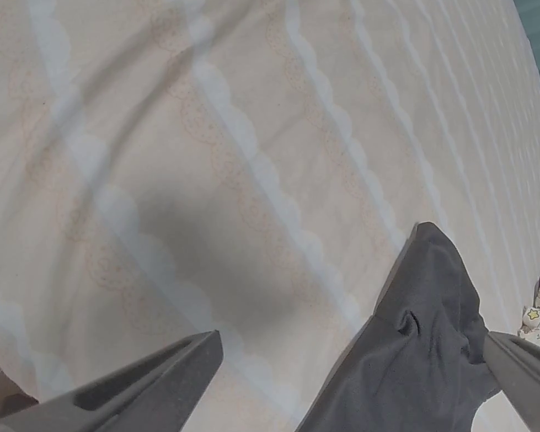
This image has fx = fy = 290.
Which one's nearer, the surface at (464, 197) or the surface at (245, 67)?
The surface at (245, 67)
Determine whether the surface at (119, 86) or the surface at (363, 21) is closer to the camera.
The surface at (119, 86)
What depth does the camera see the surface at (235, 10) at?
~15.4 centimeters
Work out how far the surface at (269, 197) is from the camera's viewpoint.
~17.0 centimeters
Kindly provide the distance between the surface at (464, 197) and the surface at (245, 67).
~28.7 centimeters
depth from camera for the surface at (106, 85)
~12.5 centimeters
